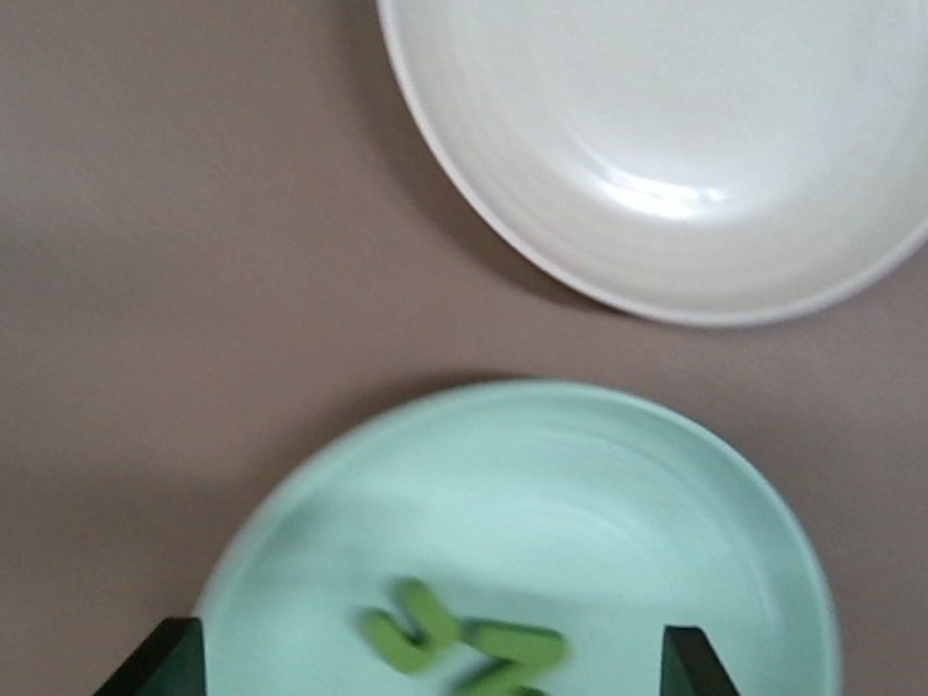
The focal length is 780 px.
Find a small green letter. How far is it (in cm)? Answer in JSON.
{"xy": [433, 630], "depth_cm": 23.5}
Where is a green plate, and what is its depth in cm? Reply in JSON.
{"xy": [572, 510], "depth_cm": 24.5}
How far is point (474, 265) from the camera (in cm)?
23.9
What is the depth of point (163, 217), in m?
0.222
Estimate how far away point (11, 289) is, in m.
0.216
